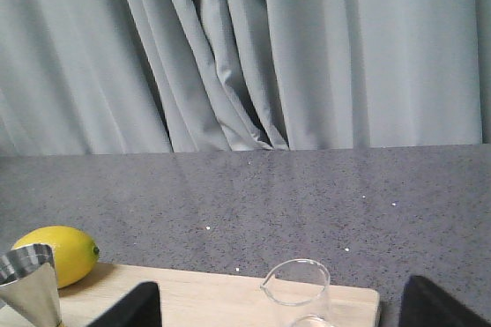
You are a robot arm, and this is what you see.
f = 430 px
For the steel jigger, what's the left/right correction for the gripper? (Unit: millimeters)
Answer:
175 millimeters left
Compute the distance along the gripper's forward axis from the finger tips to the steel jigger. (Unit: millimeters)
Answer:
164 millimeters
